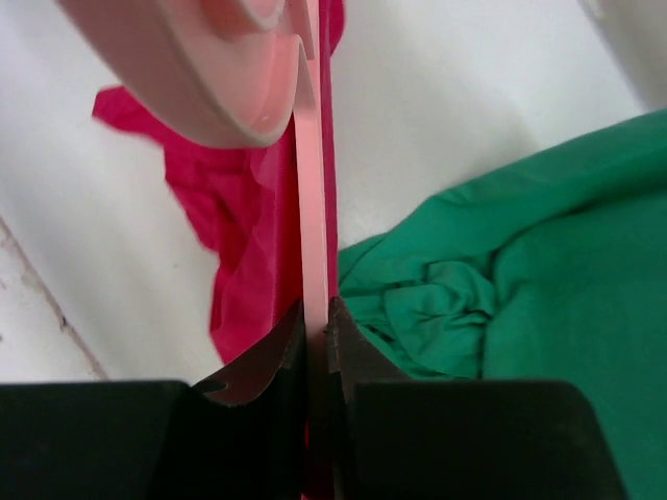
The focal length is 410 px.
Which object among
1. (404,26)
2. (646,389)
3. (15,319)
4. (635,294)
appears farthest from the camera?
(404,26)

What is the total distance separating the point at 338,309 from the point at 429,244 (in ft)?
1.117

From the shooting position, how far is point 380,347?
41.7cm

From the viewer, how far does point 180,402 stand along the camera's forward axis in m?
0.033

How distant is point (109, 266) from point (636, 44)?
67.4 centimetres

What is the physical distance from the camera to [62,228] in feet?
1.320

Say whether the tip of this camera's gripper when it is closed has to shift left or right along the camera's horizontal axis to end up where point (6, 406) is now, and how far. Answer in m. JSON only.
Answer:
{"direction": "left", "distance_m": 0.021}

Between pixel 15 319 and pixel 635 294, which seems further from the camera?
pixel 15 319

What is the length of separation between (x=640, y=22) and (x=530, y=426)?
0.662 m

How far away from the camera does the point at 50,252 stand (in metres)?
0.400

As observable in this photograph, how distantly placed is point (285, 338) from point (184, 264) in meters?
0.347

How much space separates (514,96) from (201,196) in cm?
37.7

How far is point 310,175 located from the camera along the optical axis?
12.7 cm

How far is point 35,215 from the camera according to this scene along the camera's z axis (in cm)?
39.9

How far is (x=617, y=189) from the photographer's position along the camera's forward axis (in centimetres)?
34.0

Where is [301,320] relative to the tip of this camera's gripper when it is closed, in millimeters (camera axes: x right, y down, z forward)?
(-4, 0, -31)

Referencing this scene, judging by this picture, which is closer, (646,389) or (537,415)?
(537,415)

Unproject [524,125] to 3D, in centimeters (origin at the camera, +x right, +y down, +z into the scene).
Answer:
(22.5, -15.2, 48.6)

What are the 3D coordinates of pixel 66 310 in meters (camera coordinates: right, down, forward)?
(-0.264, 0.057, 0.399)

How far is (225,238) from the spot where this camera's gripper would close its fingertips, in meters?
0.278

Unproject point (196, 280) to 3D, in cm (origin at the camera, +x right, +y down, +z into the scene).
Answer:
(-14.2, 2.8, 42.0)

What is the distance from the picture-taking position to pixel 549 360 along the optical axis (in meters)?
0.337

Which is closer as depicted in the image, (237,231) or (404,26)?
(237,231)

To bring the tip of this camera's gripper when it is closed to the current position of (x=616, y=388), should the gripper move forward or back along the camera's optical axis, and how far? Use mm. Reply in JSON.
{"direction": "forward", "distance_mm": 126}

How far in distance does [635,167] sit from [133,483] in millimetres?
378

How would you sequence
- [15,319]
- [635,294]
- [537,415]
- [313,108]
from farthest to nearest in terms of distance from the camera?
[15,319], [635,294], [313,108], [537,415]

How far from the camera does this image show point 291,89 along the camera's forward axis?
0.311 ft
